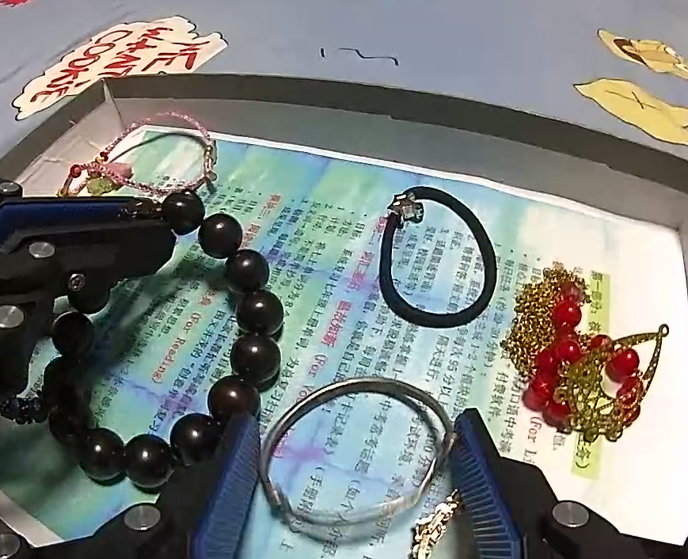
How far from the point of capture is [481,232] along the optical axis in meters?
0.169

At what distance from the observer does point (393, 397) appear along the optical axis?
13.4 centimetres

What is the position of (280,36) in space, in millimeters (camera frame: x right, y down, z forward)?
(-45, -172, 311)

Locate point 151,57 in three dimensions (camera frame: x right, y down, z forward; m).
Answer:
(-0.137, -0.159, 0.303)

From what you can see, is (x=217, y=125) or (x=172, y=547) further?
(x=217, y=125)

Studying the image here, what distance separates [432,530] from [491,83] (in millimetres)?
236

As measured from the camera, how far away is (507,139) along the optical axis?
0.177m

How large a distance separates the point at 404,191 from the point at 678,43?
15.17 inches

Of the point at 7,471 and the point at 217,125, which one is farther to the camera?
the point at 217,125

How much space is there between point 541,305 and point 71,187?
214 millimetres

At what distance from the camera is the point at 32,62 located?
0.329 metres

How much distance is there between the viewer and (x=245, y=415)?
116mm

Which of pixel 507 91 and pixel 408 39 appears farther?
pixel 408 39

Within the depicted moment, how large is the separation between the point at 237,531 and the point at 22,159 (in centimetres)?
20.1

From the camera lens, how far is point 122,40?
32.8cm

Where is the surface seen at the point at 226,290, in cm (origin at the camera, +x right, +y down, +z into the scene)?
(-4.0, 0.4, 16.2)

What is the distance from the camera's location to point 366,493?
0.116 m

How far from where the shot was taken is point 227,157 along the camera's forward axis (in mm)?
213

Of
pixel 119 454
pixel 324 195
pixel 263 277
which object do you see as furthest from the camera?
pixel 324 195

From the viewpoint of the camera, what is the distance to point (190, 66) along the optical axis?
28.4 cm

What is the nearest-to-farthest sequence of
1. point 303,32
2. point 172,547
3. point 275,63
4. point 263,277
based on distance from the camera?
point 172,547, point 263,277, point 275,63, point 303,32

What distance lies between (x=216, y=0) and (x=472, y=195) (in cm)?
34.1

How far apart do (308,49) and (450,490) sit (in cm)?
27.4
